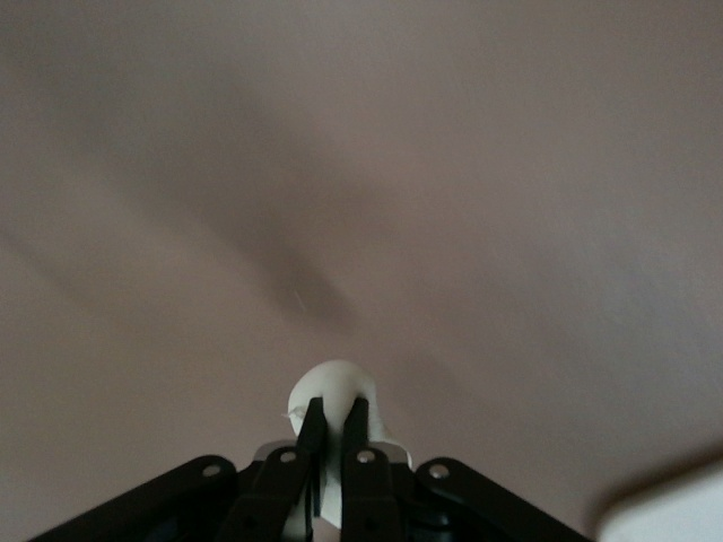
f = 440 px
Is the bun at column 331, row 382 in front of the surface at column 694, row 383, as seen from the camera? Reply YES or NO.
YES.
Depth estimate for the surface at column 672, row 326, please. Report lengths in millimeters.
Roughly 221 millimeters.
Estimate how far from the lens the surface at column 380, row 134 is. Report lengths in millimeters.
208 millimeters.
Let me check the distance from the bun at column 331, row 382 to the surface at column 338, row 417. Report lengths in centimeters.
About 1.6 centimeters, straight-line.
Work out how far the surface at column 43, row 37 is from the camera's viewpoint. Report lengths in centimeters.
21.4 centimeters, roughly.
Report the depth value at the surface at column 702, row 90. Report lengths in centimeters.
Maybe 18.5 centimeters.
